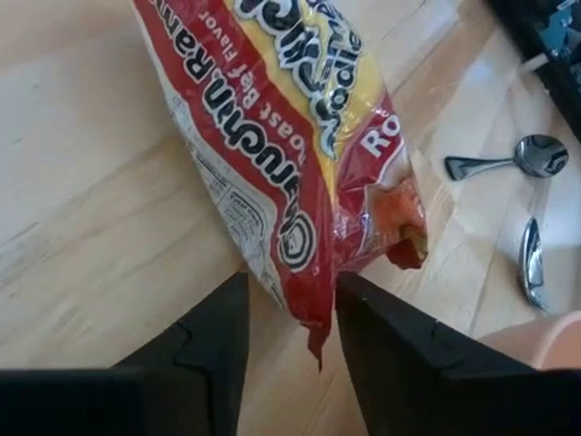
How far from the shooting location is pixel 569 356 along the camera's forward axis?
0.147 meters

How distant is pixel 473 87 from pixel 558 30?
0.187 metres

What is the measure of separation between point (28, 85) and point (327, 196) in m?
0.099

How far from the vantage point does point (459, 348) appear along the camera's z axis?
0.066 meters

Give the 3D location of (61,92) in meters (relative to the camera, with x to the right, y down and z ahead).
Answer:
(-0.074, -0.041, 0.121)

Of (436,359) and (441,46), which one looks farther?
(441,46)

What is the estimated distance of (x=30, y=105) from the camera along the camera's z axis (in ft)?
0.375

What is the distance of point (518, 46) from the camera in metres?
0.439

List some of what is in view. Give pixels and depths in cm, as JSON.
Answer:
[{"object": "ramen packet", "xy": [289, 144], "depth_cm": 10.3}]

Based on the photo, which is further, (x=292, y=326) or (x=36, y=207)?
(x=292, y=326)

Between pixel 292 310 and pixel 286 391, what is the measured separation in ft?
0.192

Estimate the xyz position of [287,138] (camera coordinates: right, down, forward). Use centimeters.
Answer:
(-0.1, -2.1, 10.3)

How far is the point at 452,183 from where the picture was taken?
0.855 feet

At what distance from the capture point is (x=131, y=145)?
13.1 centimetres

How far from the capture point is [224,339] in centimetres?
6.7

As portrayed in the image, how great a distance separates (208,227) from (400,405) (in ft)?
0.295

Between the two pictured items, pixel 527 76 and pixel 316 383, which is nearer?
pixel 316 383

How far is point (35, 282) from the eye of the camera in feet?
0.333
